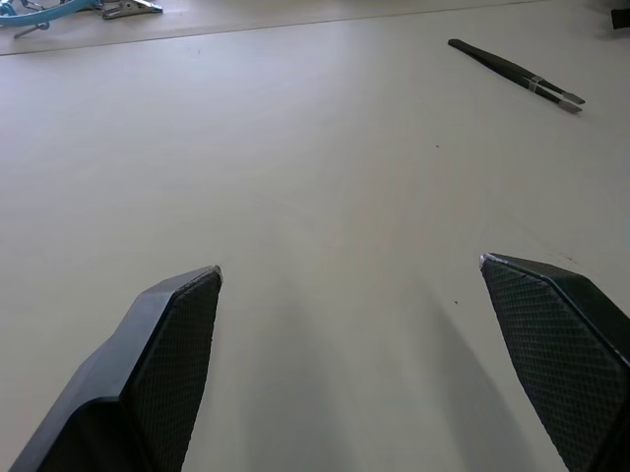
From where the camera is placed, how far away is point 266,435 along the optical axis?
3.95 inches

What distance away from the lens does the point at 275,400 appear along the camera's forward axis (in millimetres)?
106

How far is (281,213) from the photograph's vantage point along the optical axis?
0.512ft

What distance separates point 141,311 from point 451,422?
83 millimetres

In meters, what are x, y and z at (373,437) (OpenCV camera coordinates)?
(0.015, 0.053, 0.101)

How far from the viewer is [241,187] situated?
0.17 meters

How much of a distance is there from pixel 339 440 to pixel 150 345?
61mm

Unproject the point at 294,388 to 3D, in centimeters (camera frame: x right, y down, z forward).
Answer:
(-0.6, 4.3, 10.9)

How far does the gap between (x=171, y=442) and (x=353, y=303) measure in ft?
0.24

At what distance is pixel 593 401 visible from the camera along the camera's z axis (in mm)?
62

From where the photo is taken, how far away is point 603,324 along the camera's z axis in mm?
62

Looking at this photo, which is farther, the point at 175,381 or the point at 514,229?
the point at 514,229

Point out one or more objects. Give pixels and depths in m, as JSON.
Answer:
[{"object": "loose tweezers", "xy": [518, 73], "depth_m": 0.223}]

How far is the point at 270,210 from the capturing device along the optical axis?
15.7 centimetres

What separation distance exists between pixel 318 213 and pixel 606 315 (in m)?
0.10

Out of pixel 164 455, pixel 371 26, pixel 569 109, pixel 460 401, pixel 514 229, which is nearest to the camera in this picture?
pixel 164 455

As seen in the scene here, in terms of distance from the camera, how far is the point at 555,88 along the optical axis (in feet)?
0.69

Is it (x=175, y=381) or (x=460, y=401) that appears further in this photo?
(x=460, y=401)
